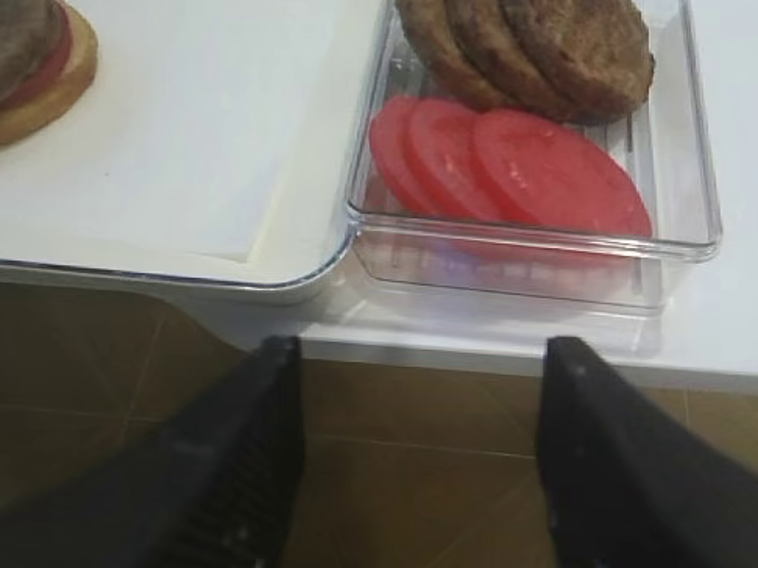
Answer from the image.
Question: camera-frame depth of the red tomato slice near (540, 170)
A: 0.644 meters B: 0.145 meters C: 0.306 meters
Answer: C

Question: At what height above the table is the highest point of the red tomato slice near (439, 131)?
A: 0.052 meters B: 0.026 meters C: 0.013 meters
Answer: A

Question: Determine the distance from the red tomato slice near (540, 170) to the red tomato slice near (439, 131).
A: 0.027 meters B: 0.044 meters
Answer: B

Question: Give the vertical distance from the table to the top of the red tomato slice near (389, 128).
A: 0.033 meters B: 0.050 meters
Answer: B

